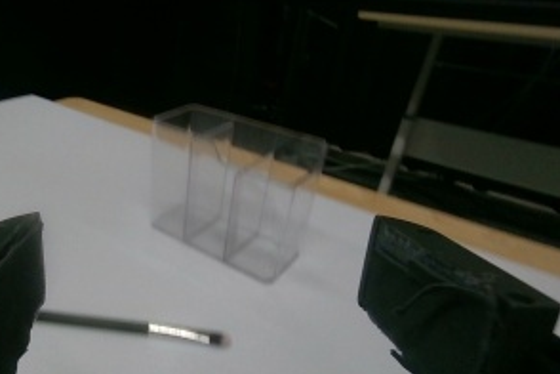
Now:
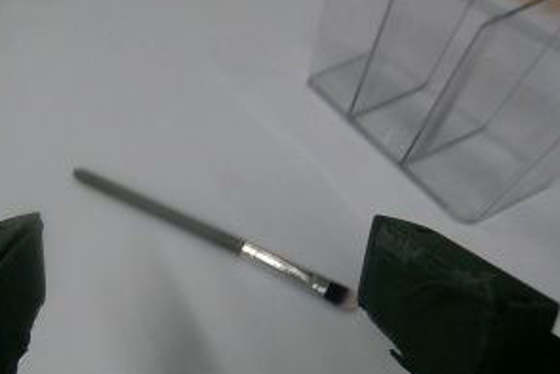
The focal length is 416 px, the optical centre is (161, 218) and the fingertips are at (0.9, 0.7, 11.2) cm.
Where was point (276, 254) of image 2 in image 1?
[169, 324]
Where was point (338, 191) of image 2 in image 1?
[194, 283]
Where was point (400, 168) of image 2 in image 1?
[225, 263]
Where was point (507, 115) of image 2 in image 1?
[265, 225]
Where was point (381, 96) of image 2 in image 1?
[197, 226]
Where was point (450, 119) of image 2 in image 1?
[238, 232]
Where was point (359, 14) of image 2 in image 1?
[172, 183]
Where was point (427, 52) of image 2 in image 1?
[214, 199]
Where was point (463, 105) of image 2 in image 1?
[242, 224]
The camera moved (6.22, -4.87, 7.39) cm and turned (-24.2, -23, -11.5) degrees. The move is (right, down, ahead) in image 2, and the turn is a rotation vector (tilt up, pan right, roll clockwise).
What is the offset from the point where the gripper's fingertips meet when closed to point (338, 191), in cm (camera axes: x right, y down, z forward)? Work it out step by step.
In image 1: (194, 283)
Lens distortion: small
With the camera's turn undone = (194, 283) rotated by (24.2, 23, 11.5) degrees = (385, 125)
Parallax in y = 125 - 191 = -66 px
Pixels from centre = 125 - 218 = -93 px
Depth = (focal length * move down - pixels from centre * move ahead) / parallax = (416 * (-4.87) - (-93) * 7.39) / (-66) = (-2025.92 - (-687.27)) / (-66) = -1338.65 / (-66) = 20.3 cm
Right of the camera = (x - centre x) * depth / focal length = (338 - 161) * 20.3 / 416 = 8.6 cm
Down from the camera = (y - centre y) * depth / focal length = (191 - 218) * 20.3 / 416 = -1.3 cm
Offset = (right, down, depth) - fingertips = (8.6, -1.3, 20.3) - (0.9, 0.7, 11.2) = (7.7, -2.0, 9.1) cm
Between the fingers? no
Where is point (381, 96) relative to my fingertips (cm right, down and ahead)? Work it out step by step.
In image 1: (197, 226)
Lens distortion: small
With the camera's turn undone = (197, 226) rotated by (24.2, 23, 11.5) degrees = (413, 56)
Parallax in y = 56 - 96 = -40 px
Pixels from centre = 56 - 218 = -162 px
Depth = (focal length * move down - pixels from centre * move ahead) / parallax = (416 * (-4.87) - (-162) * 7.39) / (-40) = (-2025.92 - (-1197.18)) / (-40) = -828.74 / (-40) = 20.7 cm
Right of the camera = (x - centre x) * depth / focal length = (381 - 161) * 20.7 / 416 = 10.9 cm
Down from the camera = (y - centre y) * depth / focal length = (96 - 218) * 20.7 / 416 = -6.1 cm
Offset = (right, down, depth) - fingertips = (10.9, -6.1, 20.7) - (0.9, 0.7, 11.2) = (10.0, -6.8, 9.5) cm
Between the fingers? no
